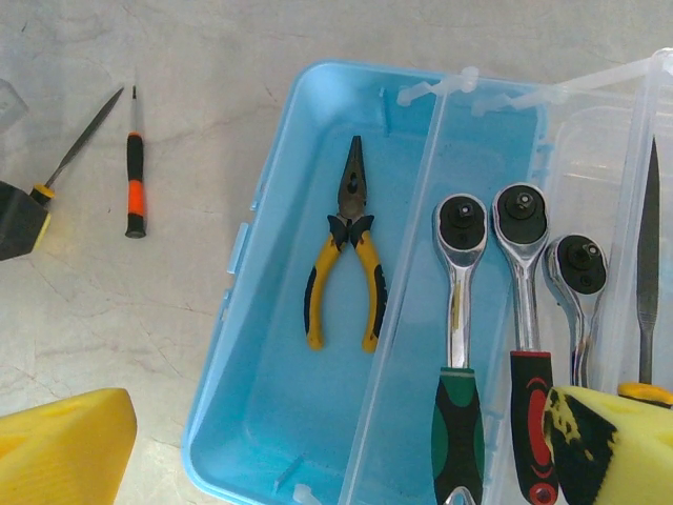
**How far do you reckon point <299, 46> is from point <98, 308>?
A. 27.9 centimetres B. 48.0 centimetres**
A.

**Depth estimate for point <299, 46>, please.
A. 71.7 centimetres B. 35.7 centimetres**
B.

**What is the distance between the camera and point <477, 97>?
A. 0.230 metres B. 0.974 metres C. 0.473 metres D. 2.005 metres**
A.

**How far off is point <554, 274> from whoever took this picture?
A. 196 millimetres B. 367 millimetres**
A.

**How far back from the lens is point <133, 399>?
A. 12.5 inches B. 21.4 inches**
A.

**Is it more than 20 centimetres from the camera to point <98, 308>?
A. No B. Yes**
B.

